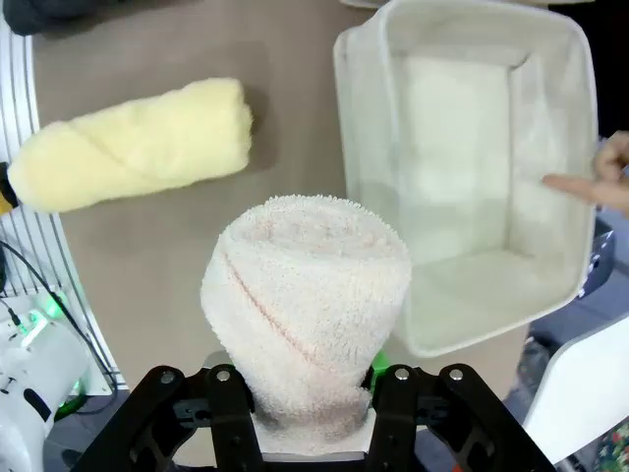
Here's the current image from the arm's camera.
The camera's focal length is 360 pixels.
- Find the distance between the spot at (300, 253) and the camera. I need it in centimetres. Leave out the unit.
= 9.9
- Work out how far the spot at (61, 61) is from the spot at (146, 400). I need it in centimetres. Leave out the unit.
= 35.7
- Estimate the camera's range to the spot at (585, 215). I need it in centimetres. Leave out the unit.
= 28.9
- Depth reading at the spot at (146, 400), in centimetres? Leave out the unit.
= 8.8
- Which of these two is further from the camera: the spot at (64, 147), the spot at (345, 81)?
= spot at (345, 81)
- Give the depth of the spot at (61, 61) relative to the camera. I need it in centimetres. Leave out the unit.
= 26.2
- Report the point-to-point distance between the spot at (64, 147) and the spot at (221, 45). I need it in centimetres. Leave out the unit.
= 16.9
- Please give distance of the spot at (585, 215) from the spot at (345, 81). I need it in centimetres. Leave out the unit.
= 27.6
